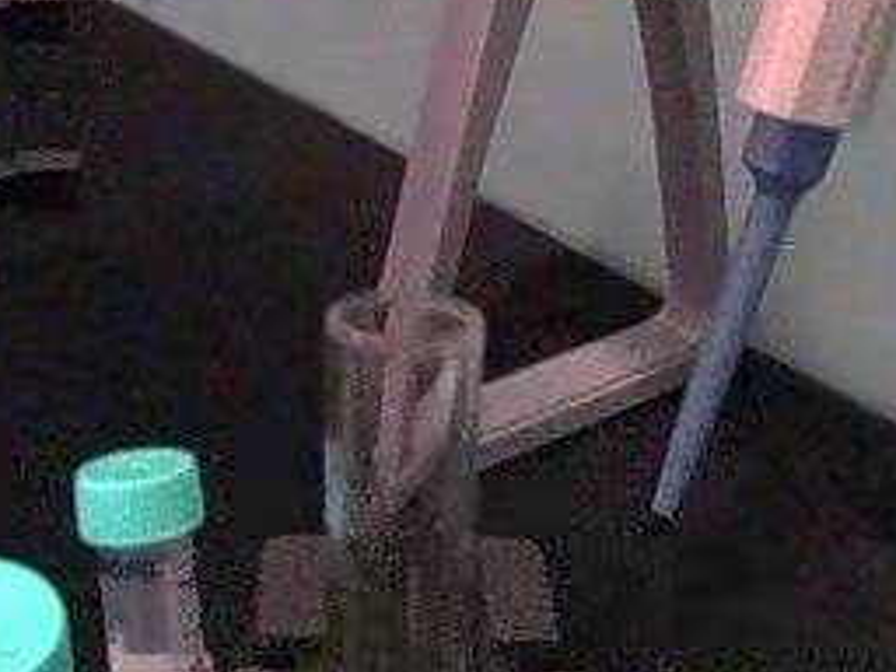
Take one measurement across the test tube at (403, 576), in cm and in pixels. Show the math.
Real span ≈ 1.5 cm
Endpoints: (335, 576), (479, 578)
Apparent span = √((479 - 335)² + (578 - 576)²) = 144 px
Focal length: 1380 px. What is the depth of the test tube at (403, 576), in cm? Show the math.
Depth = focal length · real span / apparent span = 1380 · 1.5 / 144 = 14.4 cm
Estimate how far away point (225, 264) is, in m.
0.578
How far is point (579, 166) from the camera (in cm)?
58.4
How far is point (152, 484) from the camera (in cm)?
23.2
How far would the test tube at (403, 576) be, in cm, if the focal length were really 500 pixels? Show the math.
Depth = focal length · real span / apparent span = 500 · 1.5 / 144 = 5.2 cm
